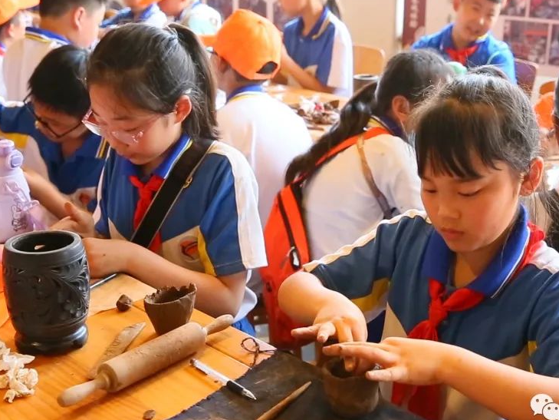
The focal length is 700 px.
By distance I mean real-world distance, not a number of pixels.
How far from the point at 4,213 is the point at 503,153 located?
1.08 m

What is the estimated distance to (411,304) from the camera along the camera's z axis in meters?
1.32

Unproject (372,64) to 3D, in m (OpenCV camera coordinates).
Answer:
(0.62, -0.97, 4.62)

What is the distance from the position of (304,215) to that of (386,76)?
1.64 ft

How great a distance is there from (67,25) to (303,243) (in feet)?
5.80

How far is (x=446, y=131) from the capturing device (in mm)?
1159

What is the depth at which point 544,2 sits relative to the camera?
422 centimetres

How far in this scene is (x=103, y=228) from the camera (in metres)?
1.82

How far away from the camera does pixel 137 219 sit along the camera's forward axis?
5.59 feet

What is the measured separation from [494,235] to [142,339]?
629 mm

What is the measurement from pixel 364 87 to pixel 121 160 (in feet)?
2.91

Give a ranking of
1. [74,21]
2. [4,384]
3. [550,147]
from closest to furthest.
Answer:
[4,384] → [550,147] → [74,21]

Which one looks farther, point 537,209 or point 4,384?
point 537,209

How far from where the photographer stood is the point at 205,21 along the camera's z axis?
440 centimetres

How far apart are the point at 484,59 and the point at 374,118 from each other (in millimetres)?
1667

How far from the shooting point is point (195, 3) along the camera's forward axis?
15.5 ft

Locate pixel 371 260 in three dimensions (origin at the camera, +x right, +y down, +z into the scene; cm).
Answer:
(18, 10, 137)

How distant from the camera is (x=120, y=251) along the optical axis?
4.88 feet

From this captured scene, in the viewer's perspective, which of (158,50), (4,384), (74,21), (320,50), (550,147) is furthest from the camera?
(320,50)

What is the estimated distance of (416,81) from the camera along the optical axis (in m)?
2.10

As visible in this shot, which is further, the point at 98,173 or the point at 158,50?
the point at 98,173

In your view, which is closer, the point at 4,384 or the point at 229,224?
the point at 4,384

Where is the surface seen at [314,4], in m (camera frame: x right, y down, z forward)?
(0.21, -1.24, 4.21)
